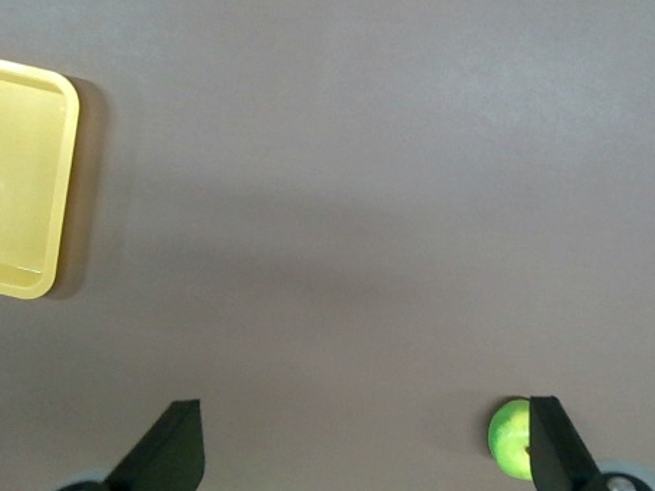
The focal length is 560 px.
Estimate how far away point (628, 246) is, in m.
0.621
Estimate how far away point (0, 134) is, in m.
0.638
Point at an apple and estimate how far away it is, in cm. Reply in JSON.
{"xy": [509, 427], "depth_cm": 59.9}
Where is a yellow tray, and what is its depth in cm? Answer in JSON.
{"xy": [7, 114], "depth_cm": 63.4}
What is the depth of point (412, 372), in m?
0.653
